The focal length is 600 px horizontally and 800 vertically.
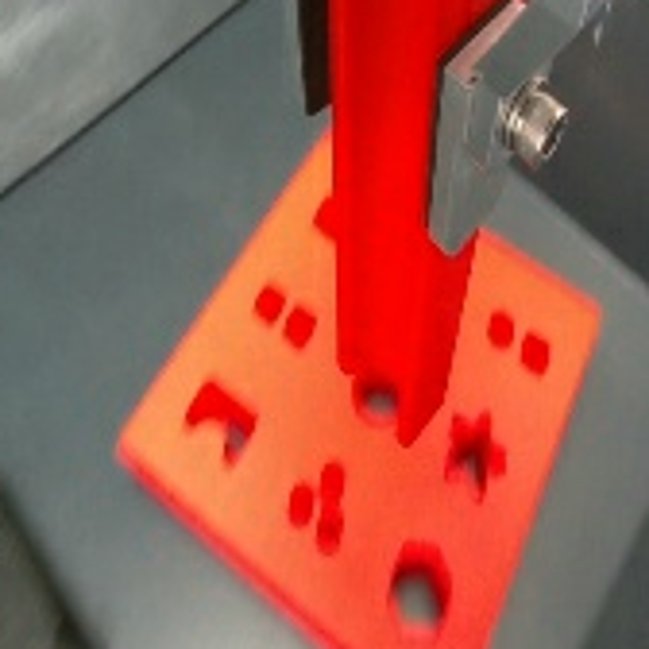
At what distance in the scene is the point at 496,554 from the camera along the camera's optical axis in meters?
0.348

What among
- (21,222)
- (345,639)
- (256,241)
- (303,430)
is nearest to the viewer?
(345,639)

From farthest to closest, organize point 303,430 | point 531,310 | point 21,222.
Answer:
point 21,222 → point 531,310 → point 303,430

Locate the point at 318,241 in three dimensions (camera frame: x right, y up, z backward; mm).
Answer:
(-4, 45, -431)

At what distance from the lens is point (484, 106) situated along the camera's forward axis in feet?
0.386

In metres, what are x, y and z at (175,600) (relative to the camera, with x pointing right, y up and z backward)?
(-0.092, -0.129, -0.394)

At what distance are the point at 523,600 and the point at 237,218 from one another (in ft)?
0.996

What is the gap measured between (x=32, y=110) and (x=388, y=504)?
1.278ft

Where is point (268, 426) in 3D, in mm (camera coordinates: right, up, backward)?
(-34, -47, -381)

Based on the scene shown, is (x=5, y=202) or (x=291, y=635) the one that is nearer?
(x=291, y=635)

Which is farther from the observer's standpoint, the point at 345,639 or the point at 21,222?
the point at 21,222

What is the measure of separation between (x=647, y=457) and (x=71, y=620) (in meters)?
0.386

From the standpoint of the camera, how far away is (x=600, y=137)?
1.451ft

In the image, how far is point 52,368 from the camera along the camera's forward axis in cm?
45.6

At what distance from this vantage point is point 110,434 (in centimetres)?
43.6

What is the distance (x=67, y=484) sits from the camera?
1.390ft

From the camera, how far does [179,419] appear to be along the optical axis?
1.261 feet

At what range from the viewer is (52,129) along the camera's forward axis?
0.524 metres

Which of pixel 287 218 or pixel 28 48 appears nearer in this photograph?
pixel 287 218

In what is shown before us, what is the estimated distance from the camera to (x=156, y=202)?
511 millimetres

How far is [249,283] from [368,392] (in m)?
0.101

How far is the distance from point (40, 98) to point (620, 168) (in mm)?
478

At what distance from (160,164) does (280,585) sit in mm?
303
